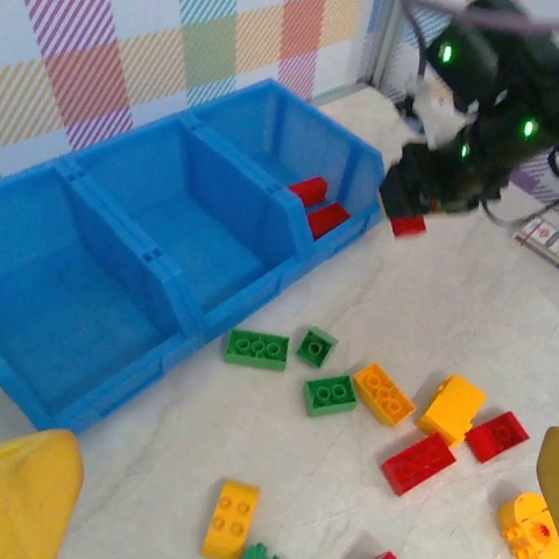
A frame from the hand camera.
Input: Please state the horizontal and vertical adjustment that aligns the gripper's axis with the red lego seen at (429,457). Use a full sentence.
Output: To line the gripper up with the red lego seen at (429,457) in its own frame, it should move 11.7 centimeters to the right and 26.5 centimeters down.
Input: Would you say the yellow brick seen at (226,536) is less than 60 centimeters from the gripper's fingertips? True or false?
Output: True
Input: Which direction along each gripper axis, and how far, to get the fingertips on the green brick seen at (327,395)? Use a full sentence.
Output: The fingertips will meet the green brick seen at (327,395) after a gripper-frame move of 2.3 centimeters to the right, 23.0 centimeters down and 29.2 centimeters forward.
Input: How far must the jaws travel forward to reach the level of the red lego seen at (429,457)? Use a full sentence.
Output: Measured along the approach axis, the fingertips are short of the red lego seen at (429,457) by 24.4 centimeters.
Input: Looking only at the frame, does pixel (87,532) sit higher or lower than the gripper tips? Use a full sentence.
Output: In the frame, pixel (87,532) appears lower than the gripper tips.
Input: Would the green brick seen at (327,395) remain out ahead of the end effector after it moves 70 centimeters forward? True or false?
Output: False
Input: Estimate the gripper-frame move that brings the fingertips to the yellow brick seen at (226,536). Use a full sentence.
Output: The TCP reaches the yellow brick seen at (226,536) after a tool-frame translation of 6.4 centimeters to the left, 27.7 centimeters down and 17.3 centimeters forward.
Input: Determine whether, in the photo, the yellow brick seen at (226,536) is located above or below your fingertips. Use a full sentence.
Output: The yellow brick seen at (226,536) appears below the fingertips in the photo.
